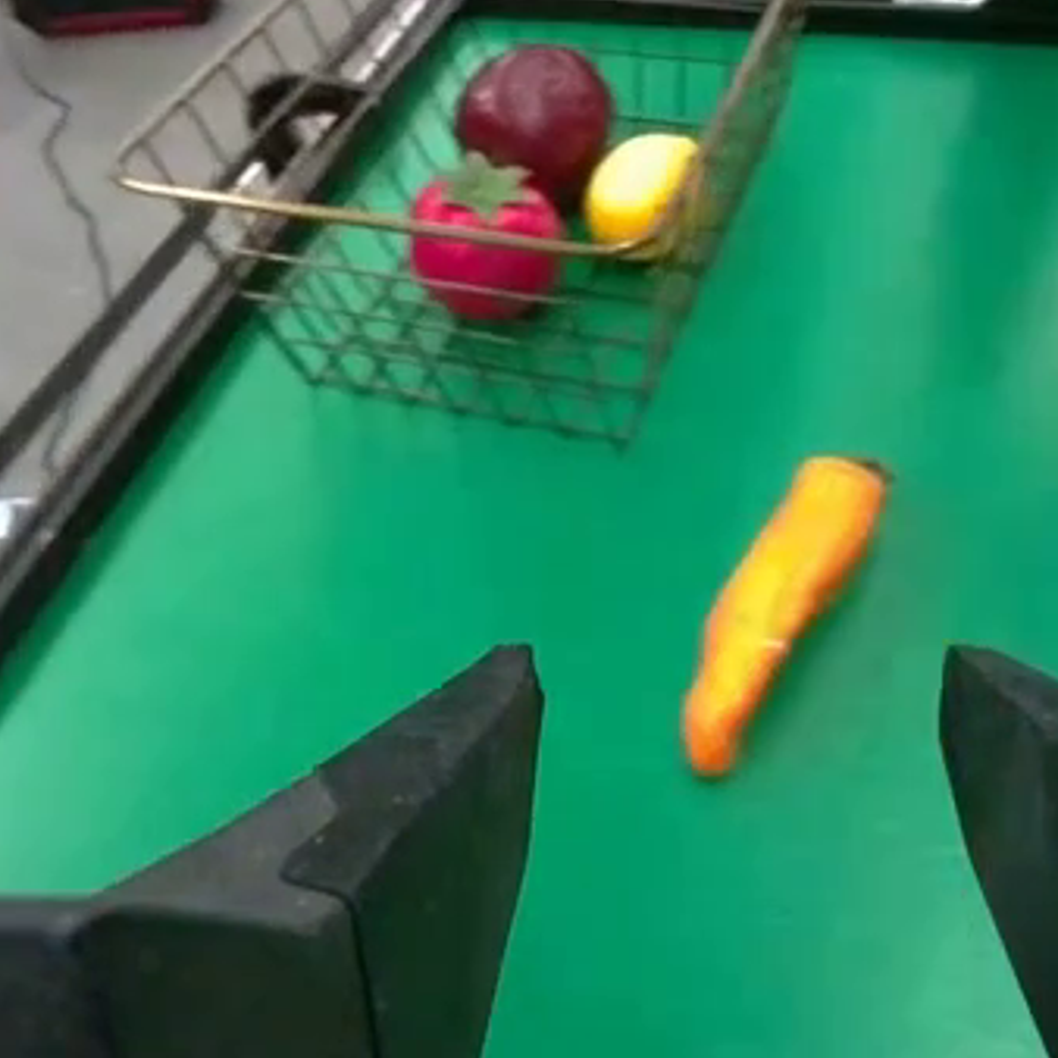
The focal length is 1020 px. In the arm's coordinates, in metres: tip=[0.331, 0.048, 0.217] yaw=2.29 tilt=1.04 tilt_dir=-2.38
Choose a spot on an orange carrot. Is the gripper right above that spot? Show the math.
Orange carrot: at (806, 552)
Where the gripper would land: below the image
Error right in the image ≈ 0.028 m
Error up in the image ≈ 0.158 m
Image right, in the arm's axes = (cos(yaw), sin(yaw)) = (cos(2.29), sin(2.29)) = (-0.659, 0.752)
Image up, in the arm's axes = (-sin(yaw), cos(yaw)) = (-0.752, -0.659)
Move = error right · image right + error up · image up = 0.028 · (-0.659, 0.752) + 0.158 · (-0.752, -0.659) = (-0.137, -0.083) m
Goal = tip + move = (0.331, 0.048) + (-0.137, -0.083) = (0.194, -0.035) m
Length of the move = √((-0.137)² + (-0.083)²) = 0.160 m
Lined up (within 0.02 m)? 0.160 ≥ 0.02, so no
